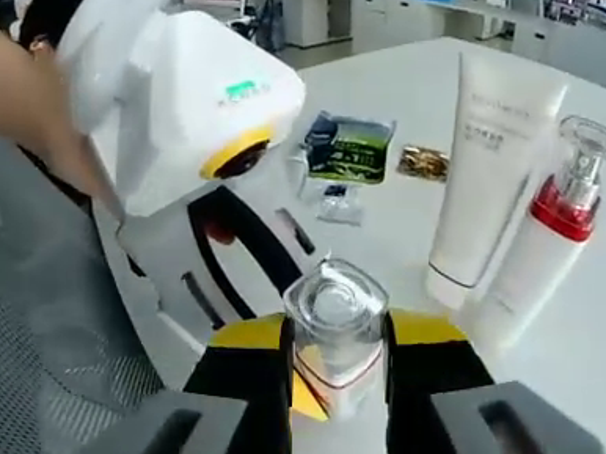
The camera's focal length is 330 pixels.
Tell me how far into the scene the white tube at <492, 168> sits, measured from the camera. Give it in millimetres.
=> About 153 millimetres
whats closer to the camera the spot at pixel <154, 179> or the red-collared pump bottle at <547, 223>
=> The spot at pixel <154, 179>
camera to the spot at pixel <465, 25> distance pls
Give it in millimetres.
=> About 2420 millimetres
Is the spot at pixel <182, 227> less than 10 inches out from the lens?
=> Yes
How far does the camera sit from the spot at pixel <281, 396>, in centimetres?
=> About 7.0 centimetres
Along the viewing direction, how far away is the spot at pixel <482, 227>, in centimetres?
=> About 17.5 centimetres
